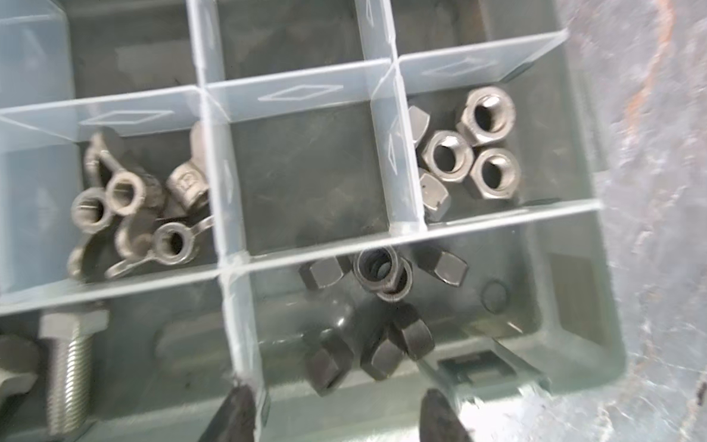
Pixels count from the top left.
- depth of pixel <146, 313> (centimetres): 18.4
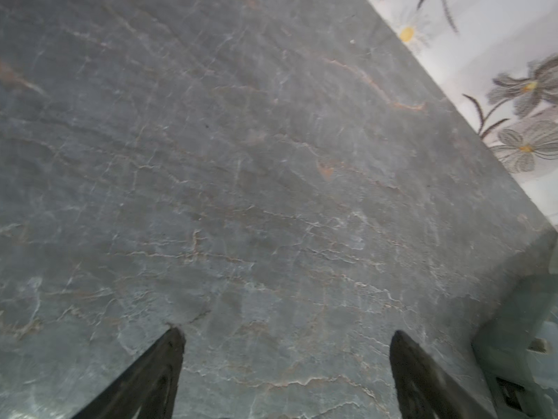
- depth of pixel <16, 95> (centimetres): 14.4
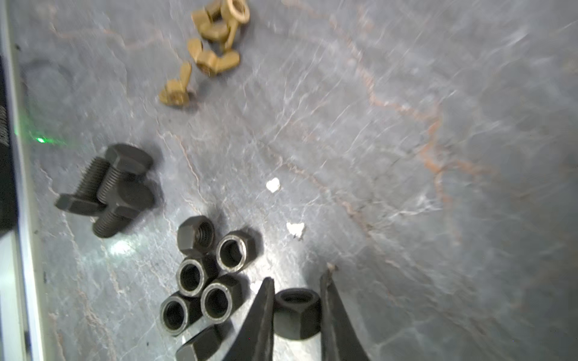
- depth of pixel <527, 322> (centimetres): 9.5
